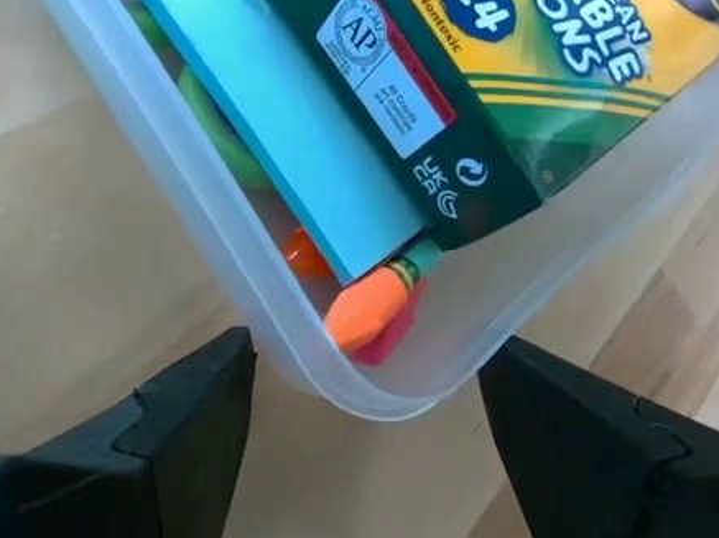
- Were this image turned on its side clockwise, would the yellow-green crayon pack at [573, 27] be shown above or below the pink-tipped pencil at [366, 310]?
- below
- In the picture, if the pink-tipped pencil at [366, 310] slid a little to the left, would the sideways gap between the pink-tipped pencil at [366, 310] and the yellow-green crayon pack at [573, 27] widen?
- yes
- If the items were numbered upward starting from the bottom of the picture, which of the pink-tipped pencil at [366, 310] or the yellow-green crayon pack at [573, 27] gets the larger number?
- the yellow-green crayon pack
